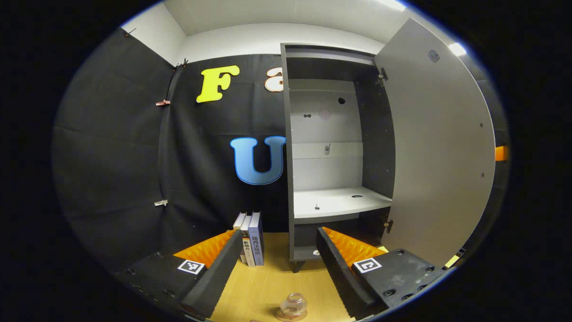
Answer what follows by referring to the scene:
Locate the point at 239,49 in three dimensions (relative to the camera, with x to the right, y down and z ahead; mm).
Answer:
(-342, -972, 828)

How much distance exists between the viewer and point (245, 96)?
2.763 feet

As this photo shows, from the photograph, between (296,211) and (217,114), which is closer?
(296,211)

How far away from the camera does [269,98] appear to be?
0.858 m

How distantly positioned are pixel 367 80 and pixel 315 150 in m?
0.452

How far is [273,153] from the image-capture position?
0.849 metres

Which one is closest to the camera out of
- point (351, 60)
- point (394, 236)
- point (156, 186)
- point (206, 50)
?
point (394, 236)

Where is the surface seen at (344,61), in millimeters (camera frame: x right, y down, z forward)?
(224, -418, 424)

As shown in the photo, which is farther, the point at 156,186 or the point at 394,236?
the point at 156,186

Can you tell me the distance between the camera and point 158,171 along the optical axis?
70.9cm

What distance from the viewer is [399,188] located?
389 millimetres

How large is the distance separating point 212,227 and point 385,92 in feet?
4.045

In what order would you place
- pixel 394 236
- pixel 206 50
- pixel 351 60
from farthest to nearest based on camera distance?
1. pixel 206 50
2. pixel 351 60
3. pixel 394 236

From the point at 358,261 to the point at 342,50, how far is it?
66.3 cm

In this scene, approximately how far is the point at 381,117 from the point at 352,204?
1.260 ft

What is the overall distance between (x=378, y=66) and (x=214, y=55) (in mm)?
1115

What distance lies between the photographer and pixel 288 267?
0.507 m

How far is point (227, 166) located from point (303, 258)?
0.665m

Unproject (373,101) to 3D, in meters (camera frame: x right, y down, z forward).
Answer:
(0.373, -0.277, 0.521)

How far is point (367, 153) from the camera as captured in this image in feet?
2.111

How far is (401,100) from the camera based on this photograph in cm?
33.8

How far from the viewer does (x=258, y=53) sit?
0.844 m

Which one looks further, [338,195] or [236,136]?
[236,136]
